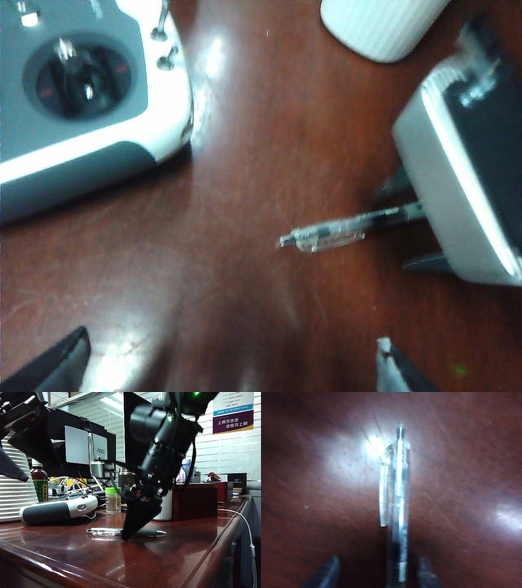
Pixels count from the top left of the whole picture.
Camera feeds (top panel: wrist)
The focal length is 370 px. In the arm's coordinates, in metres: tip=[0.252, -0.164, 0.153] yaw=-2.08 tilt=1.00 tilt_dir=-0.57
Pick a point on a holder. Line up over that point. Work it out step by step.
Holder: pixel (380, 27)
Going straight down, the gripper lands at: (226, 371)
Offset right in the image ≈ 0.096 m
Offset up in the image ≈ 0.228 m
Image right, in the arm's axes = (cos(yaw), sin(yaw)) = (cos(-2.08), sin(-2.08)) = (-0.487, -0.873)
Image up, in the arm's axes = (-sin(yaw), cos(yaw)) = (0.873, -0.487)
Move = offset right * image right + offset up * image up = 0.096 * (-0.487, -0.873) + 0.228 * (0.873, -0.487) = (0.152, -0.195) m
Target = tip + move = (0.252, -0.164) + (0.152, -0.195) = (0.404, -0.359) m
Distance to move = sqrt(0.152^2 + (-0.195)^2) = 0.247 m
Lined up before moving (within 0.02 m)? 0.247 >= 0.02, so no
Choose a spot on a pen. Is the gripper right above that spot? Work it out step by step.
Pen: pixel (326, 233)
Going straight down, the gripper lands at: (226, 371)
Offset right in the image ≈ 0.058 m
Offset up in the image ≈ 0.081 m
Image right, in the arm's axes = (cos(yaw), sin(yaw)) = (cos(-2.08), sin(-2.08)) = (-0.487, -0.873)
Image up, in the arm's axes = (-sin(yaw), cos(yaw)) = (0.873, -0.487)
Move = offset right * image right + offset up * image up = 0.058 * (-0.487, -0.873) + 0.081 * (0.873, -0.487) = (0.042, -0.090) m
Target = tip + move = (0.252, -0.164) + (0.042, -0.090) = (0.294, -0.254) m
Distance to move = sqrt(0.042^2 + (-0.090)^2) = 0.099 m
Lined up (within 0.02 m)? 0.099 >= 0.02, so no
